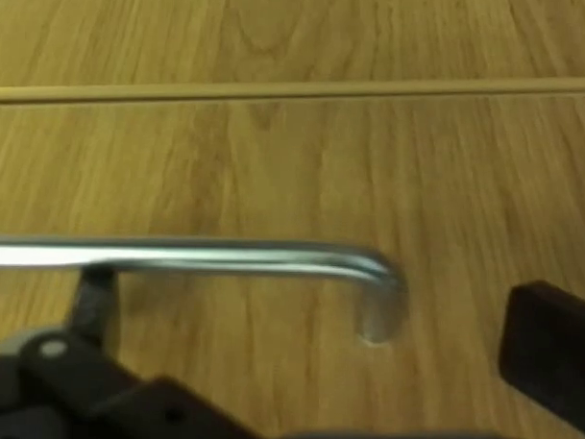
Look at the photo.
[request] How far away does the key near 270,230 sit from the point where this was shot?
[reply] can't see any key
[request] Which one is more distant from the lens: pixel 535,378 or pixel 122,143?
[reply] pixel 122,143
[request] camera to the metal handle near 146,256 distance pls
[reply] 0.141 metres
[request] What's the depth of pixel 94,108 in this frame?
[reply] 0.214 metres
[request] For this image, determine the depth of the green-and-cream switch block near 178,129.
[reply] not in view
